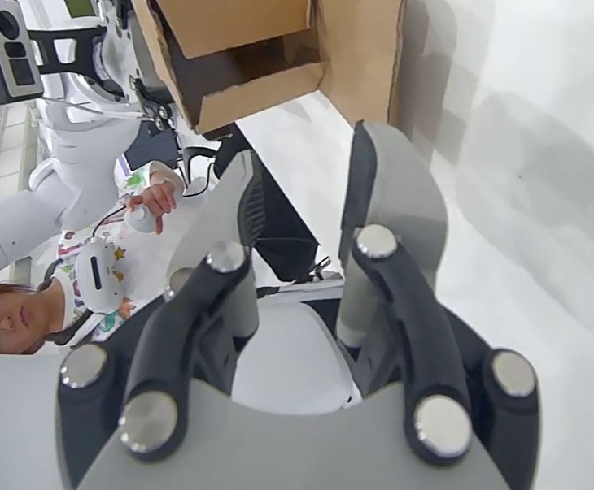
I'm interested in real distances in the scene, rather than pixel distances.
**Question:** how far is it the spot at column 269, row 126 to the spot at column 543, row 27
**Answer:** 29.7 cm

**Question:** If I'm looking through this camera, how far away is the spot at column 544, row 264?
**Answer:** 12.6 cm

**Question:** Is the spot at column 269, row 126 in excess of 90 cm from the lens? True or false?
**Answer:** false

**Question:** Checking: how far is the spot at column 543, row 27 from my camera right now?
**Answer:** 8.4 cm

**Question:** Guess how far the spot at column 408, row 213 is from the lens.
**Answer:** 9.0 cm

